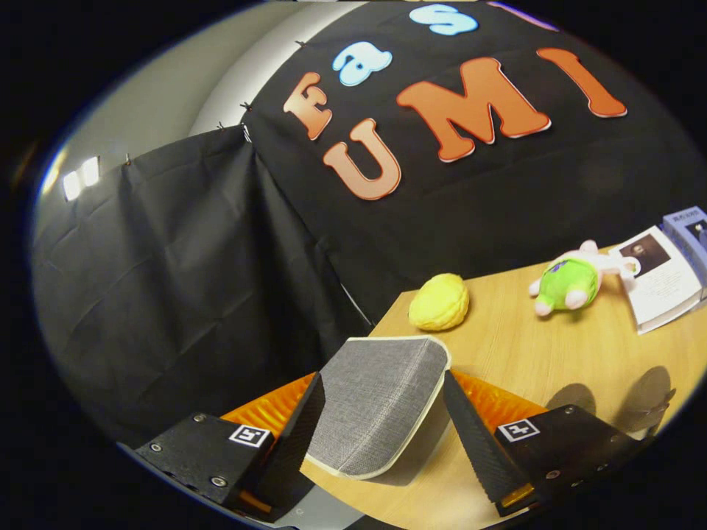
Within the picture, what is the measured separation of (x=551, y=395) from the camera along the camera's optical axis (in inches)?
8.67

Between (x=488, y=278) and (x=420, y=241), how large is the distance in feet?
1.03

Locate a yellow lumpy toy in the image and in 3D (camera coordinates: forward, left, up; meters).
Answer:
(440, 302), at (0.532, -0.201, -0.099)

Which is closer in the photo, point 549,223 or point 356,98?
point 549,223

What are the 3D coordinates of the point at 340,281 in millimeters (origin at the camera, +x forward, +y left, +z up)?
(1226, 67, -96)

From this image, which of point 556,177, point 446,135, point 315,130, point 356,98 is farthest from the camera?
point 315,130

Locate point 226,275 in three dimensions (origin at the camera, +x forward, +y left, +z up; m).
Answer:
(0.901, 0.527, -0.044)

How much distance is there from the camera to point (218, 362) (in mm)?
761

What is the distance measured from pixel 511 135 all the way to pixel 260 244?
3.469 feet

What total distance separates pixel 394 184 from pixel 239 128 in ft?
3.87

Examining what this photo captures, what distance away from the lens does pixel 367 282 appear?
1.16m

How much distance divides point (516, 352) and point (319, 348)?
2.894 feet

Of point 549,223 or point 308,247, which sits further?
point 308,247

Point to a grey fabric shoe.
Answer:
(375, 408)

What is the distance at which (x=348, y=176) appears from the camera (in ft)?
3.01

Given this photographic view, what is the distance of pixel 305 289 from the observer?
108.5cm

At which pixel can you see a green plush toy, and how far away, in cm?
(571, 283), 28.8 cm

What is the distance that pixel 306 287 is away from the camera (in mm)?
1084

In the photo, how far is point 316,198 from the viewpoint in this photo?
3.632ft

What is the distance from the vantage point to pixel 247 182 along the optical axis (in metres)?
1.07
